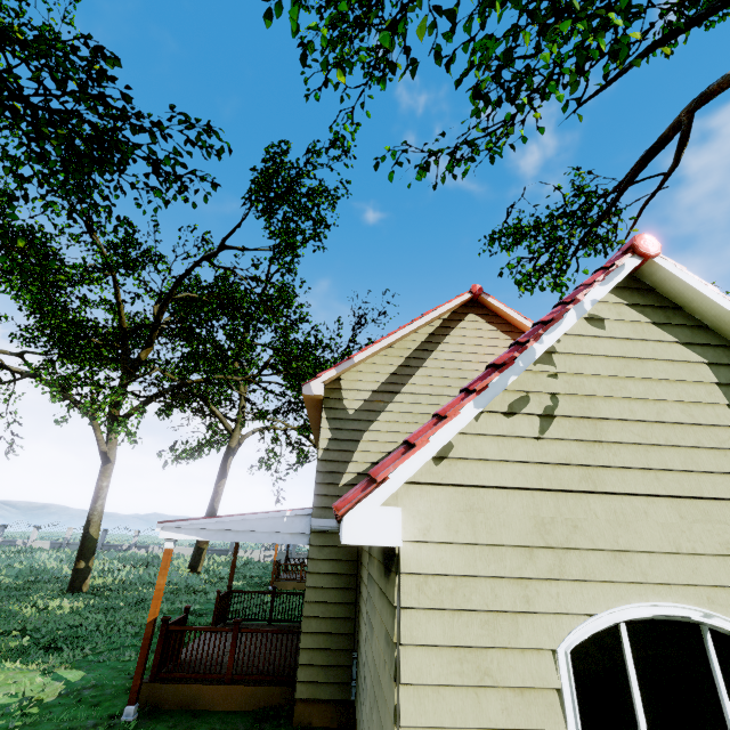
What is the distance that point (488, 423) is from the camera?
3754 millimetres

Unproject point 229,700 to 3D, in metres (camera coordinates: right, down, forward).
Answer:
(-2.58, 6.41, 6.96)

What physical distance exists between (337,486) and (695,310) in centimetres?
683

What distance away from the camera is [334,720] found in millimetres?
6531

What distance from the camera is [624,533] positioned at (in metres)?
3.39

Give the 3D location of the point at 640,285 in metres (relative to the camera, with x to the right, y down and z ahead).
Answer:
(3.50, -1.01, 4.63)

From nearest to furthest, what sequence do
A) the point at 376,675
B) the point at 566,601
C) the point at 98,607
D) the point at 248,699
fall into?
the point at 566,601
the point at 376,675
the point at 248,699
the point at 98,607

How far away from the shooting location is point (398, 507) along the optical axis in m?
3.36

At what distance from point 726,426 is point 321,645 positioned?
7.30 meters

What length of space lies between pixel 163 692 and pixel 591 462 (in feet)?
28.5

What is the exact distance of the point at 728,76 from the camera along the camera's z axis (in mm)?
9469

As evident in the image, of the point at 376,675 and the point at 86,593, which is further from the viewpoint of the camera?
the point at 86,593

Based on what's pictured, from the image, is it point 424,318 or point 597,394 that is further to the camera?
point 424,318

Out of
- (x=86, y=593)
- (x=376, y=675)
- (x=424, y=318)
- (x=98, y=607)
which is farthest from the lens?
(x=86, y=593)

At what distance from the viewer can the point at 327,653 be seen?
6.91 meters

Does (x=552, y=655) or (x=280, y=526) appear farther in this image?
(x=280, y=526)

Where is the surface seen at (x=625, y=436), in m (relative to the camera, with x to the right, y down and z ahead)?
(2.71, 0.74, 3.79)

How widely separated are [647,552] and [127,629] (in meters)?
14.7

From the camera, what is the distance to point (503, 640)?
2979mm

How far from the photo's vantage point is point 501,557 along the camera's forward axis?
3.24 m

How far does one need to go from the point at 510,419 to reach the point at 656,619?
203cm

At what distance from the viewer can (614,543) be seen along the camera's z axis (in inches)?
131

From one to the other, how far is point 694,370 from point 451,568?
362cm
